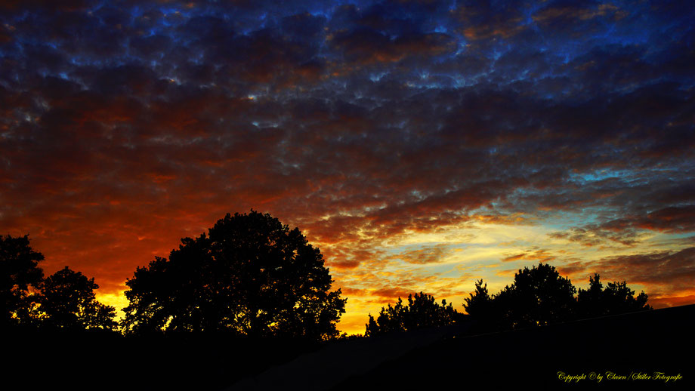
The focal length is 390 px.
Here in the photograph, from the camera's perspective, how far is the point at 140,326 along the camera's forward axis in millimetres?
36969

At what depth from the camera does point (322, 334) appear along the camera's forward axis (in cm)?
3828

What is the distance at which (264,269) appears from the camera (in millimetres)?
37656

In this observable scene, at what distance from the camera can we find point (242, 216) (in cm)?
3869

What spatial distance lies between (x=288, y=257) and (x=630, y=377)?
114 ft

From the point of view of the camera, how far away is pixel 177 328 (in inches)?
1453

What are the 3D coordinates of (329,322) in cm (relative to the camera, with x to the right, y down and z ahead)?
(-175, 1257, 3841)

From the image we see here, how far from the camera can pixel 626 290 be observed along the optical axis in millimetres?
76500

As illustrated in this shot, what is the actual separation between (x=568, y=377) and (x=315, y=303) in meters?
35.3

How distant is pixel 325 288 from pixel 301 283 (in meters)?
2.81

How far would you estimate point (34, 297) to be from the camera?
49844mm

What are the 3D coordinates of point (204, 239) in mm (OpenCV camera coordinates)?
(-14008, 4324, 38062)

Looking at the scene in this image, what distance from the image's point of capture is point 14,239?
4531 cm

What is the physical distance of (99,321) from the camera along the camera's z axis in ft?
186

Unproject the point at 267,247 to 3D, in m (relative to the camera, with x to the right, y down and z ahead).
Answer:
(-7.73, 5.02, 37.75)
